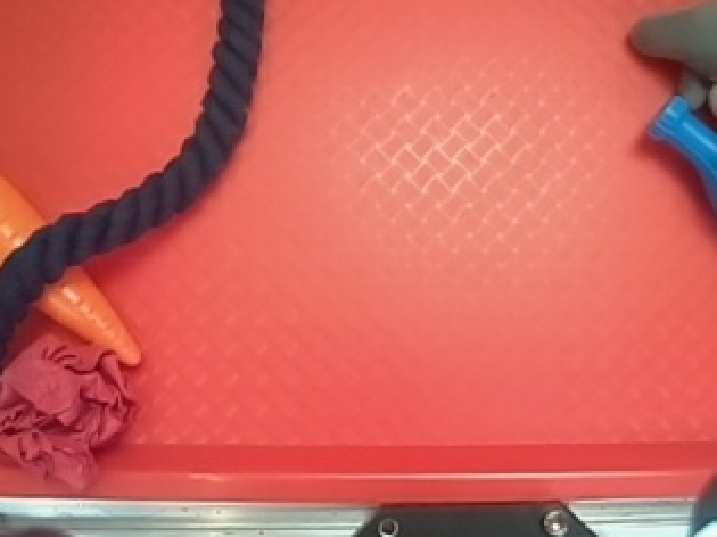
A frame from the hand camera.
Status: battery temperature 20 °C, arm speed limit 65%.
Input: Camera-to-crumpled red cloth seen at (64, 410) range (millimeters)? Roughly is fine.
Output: 296 mm
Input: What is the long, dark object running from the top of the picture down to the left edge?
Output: It is a thick, dark blue twisted rope.
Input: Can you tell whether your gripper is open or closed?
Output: No, not clearly from this view.
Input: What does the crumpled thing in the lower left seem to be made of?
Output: It seems to be made of crumpled paper or thin cloth.
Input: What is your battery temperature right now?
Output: My battery temperature is 20 °C.
